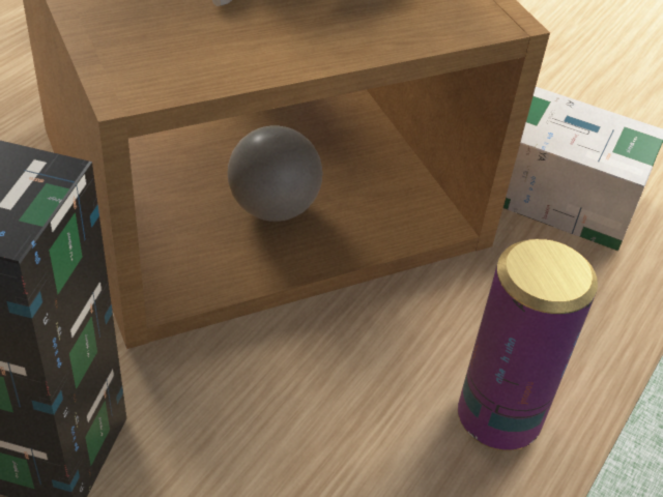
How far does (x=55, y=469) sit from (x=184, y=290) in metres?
0.17

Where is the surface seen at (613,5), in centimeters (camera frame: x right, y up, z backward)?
(28.6, 24.6, -96.3)

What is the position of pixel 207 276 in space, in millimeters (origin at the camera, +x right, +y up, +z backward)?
(-83, -19, -640)

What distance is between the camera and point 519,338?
50.2cm

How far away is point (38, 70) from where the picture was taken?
0.69 metres

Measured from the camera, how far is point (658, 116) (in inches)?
32.79

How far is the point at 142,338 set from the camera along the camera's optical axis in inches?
23.95

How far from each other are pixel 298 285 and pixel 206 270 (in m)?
0.06

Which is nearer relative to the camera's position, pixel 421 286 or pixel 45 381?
pixel 45 381

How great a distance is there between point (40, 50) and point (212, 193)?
6.07 inches

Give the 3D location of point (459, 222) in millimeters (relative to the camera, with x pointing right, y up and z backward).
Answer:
(94, 19, -697)

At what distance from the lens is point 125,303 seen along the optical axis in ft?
1.90

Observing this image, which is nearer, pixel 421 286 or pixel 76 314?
pixel 76 314

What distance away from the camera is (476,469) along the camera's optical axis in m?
0.56

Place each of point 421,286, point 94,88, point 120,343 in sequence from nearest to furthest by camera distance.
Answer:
point 94,88 < point 120,343 < point 421,286

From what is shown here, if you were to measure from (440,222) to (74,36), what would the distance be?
29.4cm

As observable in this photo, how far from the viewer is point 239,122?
2.495 feet

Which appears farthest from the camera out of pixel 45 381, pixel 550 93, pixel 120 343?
pixel 550 93

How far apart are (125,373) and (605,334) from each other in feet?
1.05

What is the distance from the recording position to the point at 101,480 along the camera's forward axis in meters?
0.54

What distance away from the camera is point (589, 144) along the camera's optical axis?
27.20 inches

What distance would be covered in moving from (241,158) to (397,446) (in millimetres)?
218
